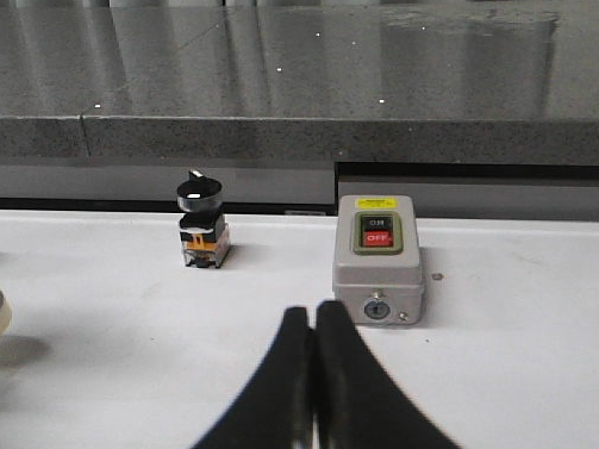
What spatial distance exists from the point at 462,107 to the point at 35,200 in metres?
0.41

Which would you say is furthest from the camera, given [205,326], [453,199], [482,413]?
[453,199]

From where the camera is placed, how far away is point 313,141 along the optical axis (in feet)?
1.62

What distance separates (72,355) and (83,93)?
0.29m

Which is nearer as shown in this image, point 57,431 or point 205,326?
point 57,431

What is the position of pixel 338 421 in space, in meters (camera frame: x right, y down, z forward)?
(0.005, 0.025, 0.077)

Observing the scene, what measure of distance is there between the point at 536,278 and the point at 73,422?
1.069 feet

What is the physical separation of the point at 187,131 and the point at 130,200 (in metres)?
0.10

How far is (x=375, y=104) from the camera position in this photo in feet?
1.70

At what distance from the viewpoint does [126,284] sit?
0.46 m

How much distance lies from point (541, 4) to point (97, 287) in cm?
84.8

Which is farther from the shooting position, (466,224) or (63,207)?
(63,207)

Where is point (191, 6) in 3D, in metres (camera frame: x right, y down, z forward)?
(-0.198, -0.398, 1.057)

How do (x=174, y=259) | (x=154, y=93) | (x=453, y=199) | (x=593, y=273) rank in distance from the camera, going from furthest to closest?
(x=154, y=93), (x=453, y=199), (x=174, y=259), (x=593, y=273)

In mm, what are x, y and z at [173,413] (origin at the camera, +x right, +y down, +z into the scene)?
(-72, 107, 344)

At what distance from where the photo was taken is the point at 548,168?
1.621 ft

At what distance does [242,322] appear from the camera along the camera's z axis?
0.41 meters

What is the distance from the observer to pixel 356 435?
72 millimetres

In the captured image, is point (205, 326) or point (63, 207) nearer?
point (205, 326)

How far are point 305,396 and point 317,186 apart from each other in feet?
1.49

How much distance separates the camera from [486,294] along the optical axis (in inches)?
16.69

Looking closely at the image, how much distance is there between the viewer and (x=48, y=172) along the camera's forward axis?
55.7cm

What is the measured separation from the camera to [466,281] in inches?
17.24
